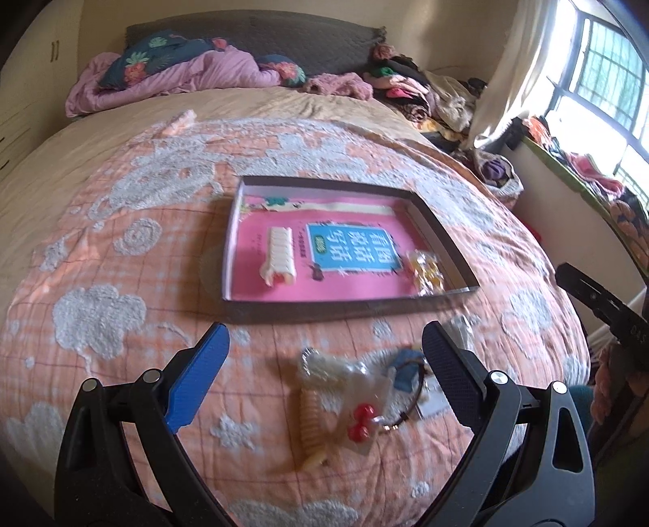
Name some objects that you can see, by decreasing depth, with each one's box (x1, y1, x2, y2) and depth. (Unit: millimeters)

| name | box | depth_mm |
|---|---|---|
| clothes pile | [363, 44, 486, 153] | 1381 |
| floral pillow | [256, 54, 306, 88] | 1184 |
| pink blanket | [65, 46, 281, 118] | 1014 |
| shallow pink box | [222, 176, 479, 323] | 341 |
| clear plastic packet | [405, 250, 445, 296] | 300 |
| clear plastic packet | [442, 315, 475, 353] | 253 |
| white ribbed object | [260, 227, 297, 287] | 246 |
| clear plastic packet | [298, 347, 364, 389] | 201 |
| dark bracelet | [383, 358, 426, 432] | 178 |
| clear plastic packet | [333, 366, 395, 456] | 174 |

